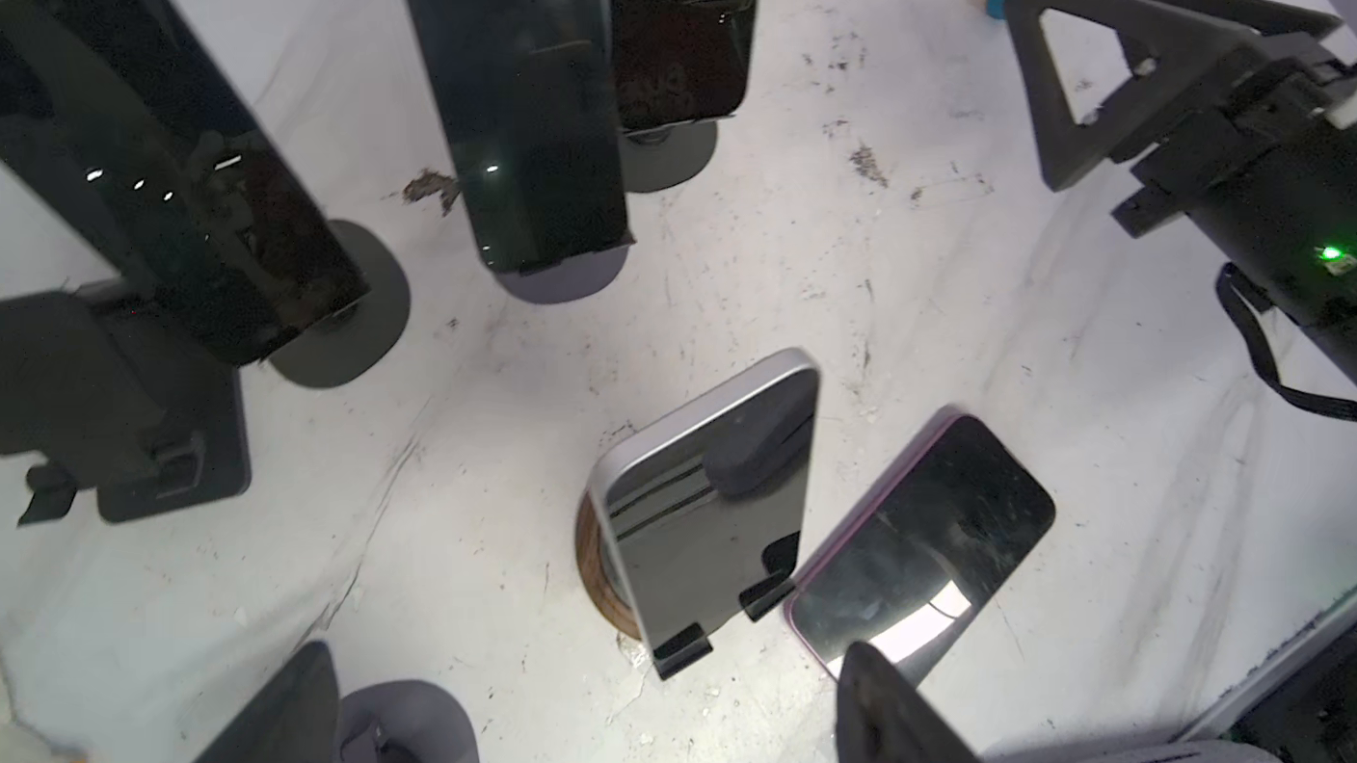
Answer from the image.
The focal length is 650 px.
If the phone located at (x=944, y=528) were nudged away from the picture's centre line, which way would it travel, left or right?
Right.
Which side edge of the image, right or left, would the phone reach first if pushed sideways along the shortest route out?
Right.
